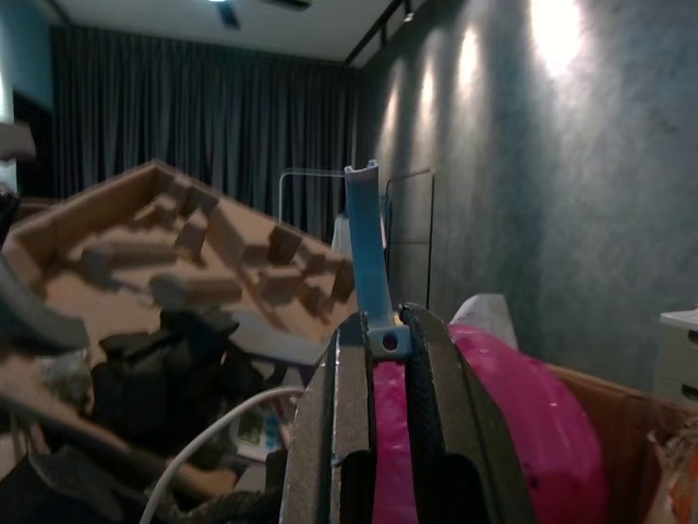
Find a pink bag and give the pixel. (556, 437)
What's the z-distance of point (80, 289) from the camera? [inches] Roughly 14.9 inches from the viewpoint.
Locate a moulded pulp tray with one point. (187, 241)
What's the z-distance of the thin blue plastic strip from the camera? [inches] 4.4 inches.
